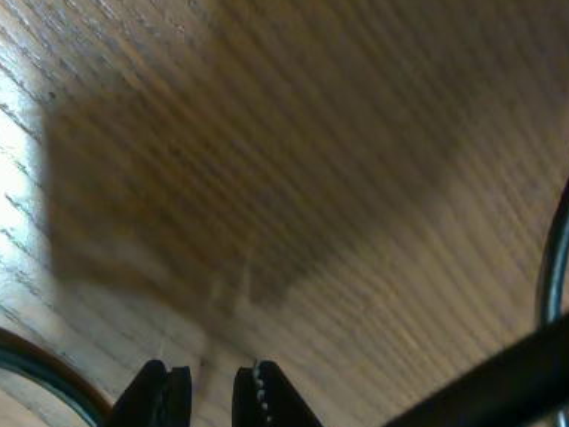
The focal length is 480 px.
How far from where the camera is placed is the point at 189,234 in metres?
0.10

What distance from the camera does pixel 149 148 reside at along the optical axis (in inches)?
3.65

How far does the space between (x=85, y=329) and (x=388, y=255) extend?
0.07m

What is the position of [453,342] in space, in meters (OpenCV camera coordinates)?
(0.045, 0.035, 0.139)

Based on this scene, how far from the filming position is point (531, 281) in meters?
0.14

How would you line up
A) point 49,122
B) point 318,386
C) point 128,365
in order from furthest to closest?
point 318,386
point 128,365
point 49,122

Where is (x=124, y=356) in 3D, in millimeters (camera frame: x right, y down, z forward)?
(-38, 33, 109)

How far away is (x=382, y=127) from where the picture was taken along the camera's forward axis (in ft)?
0.35

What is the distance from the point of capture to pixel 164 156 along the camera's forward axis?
0.310ft

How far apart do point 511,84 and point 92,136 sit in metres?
0.09

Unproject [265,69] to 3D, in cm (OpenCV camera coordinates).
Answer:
(-0.4, -2.8, 9.5)

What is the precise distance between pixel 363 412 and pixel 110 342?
7.4 cm

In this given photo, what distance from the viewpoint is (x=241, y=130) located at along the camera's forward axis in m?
0.10

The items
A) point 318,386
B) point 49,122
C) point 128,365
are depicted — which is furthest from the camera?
point 318,386

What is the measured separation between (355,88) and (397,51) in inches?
0.43

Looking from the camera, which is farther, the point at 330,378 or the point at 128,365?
the point at 330,378

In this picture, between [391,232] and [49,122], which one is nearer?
[49,122]

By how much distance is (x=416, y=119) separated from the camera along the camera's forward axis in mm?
109

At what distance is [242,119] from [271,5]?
0.071ft

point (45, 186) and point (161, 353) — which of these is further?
point (161, 353)

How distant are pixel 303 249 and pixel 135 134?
0.151 ft

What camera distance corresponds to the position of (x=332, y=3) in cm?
9.4

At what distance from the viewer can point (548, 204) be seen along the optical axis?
13.0cm
